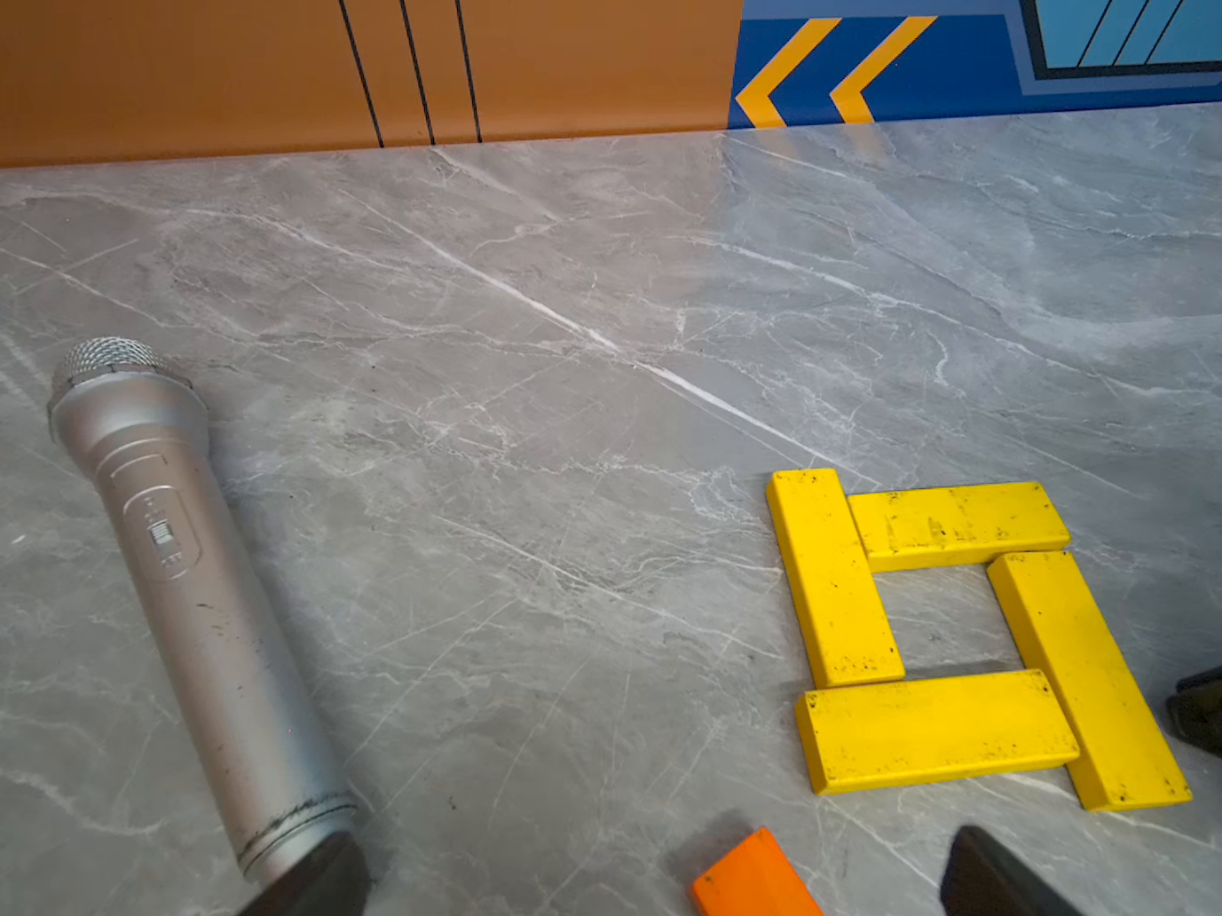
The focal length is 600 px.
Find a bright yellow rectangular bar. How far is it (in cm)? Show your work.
Position in the image: (934, 526)
Opposite edges: (956, 488), (963, 564)
Apparent span = sqrt((963 - 956)^2 + (564 - 488)^2) = 76 px
Actual span ≈ 3.3 cm
Distance from the camera = focal length * actual span / apparent span = 600 * 3.3 / 76 = 26.1 cm
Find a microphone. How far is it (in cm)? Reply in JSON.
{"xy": [130, 419], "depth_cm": 22.3}
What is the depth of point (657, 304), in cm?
34.3
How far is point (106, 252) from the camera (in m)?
0.341
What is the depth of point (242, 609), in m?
0.199
